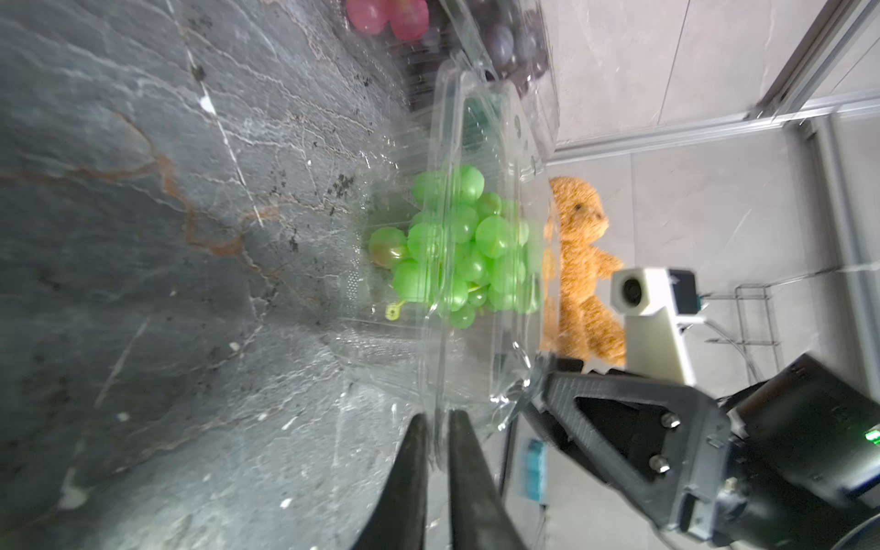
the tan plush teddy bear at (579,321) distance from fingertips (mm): 424
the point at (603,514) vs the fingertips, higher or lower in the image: lower
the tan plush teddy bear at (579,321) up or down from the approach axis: down
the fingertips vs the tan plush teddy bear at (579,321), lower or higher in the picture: lower
